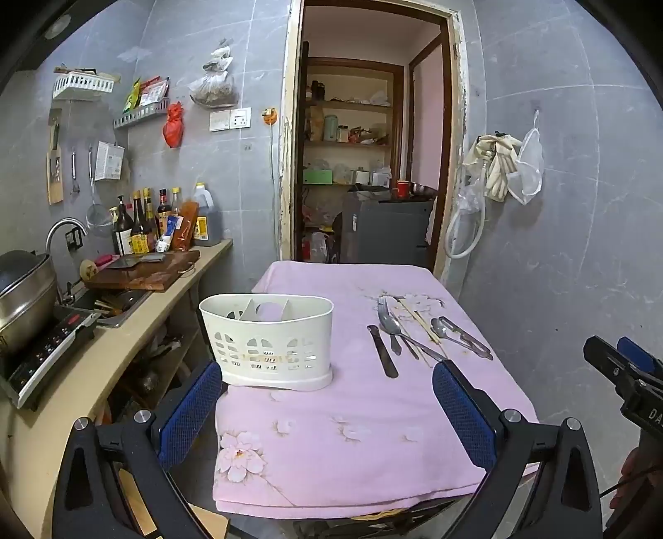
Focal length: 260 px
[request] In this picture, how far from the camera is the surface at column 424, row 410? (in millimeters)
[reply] 310 mm
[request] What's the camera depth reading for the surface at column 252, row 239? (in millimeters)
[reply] 1018 mm
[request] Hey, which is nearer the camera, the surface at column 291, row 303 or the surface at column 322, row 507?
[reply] The surface at column 322, row 507
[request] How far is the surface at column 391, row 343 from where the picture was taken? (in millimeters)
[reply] 466 mm
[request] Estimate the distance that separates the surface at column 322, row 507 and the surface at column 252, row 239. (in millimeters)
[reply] 981 mm
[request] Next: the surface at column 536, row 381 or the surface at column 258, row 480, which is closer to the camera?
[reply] The surface at column 258, row 480
